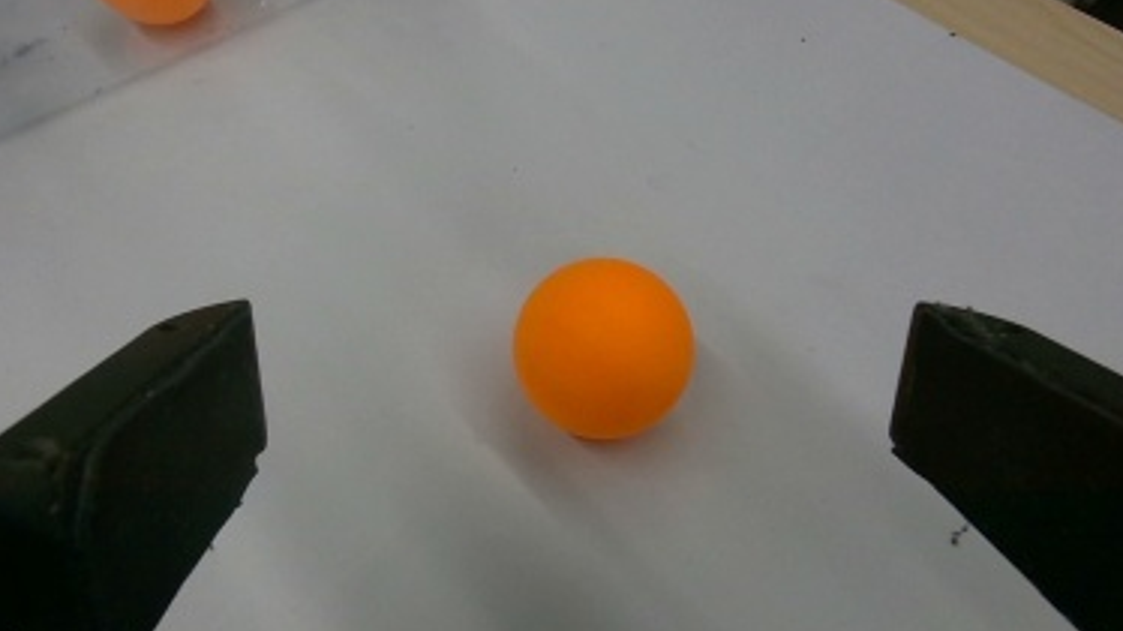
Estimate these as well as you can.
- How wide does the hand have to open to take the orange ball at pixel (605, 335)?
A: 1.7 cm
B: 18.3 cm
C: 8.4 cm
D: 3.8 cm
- D
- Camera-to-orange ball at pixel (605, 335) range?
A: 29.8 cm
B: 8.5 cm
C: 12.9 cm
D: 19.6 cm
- C
